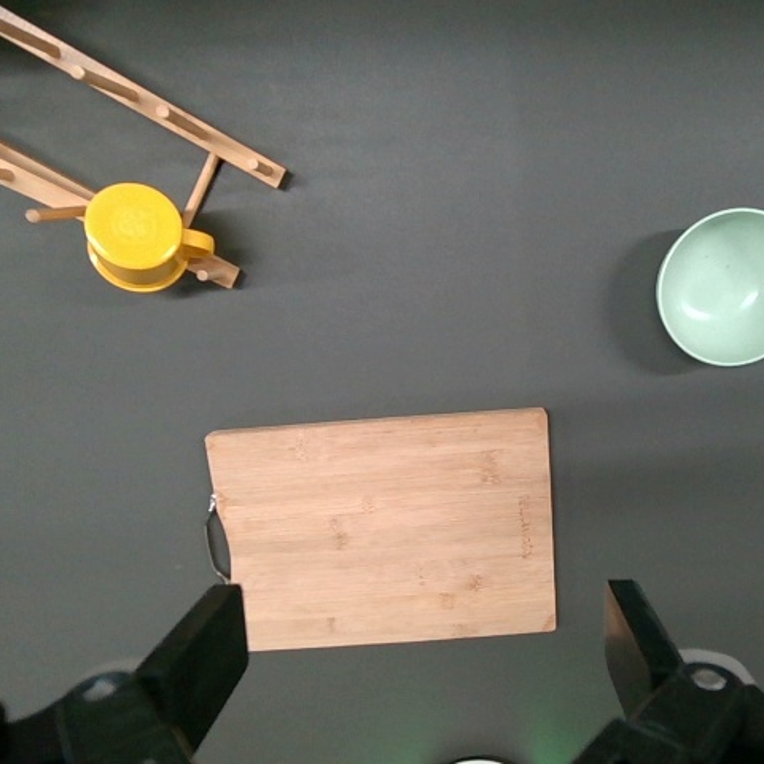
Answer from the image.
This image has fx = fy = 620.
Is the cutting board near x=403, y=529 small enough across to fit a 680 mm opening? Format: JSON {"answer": true}
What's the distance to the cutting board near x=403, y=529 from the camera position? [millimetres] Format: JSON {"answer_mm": 614}
